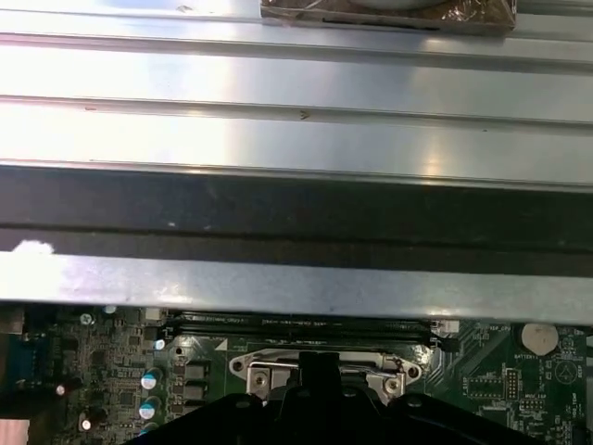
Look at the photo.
Prompt: Depth of the spot at <416, 382> from the viewer? Roughly is fine. Write numbers in words.
Response: Twenty centimetres

Prompt: Could you figure out which of the spot at <203, 74> and the spot at <518, 350> is farther away?
Response: The spot at <203, 74>

Prompt: Give the depth of the spot at <351, 176> relative to the camera. Roughly is fine. Write numbers in words.
Response: Twenty-three centimetres

Prompt: what's the real distance the spot at <416, 382> to the spot at <518, 350>
Roughly is fine. Write numbers in words.
Response: Six centimetres

Prompt: Do you think the spot at <76, 66> or the spot at <246, 337> is closer to the camera?
Response: The spot at <246, 337>

Prompt: How far back from the lens is the spot at <480, 384>? Roughly is fine. Write numbers in words.
Response: Twenty centimetres

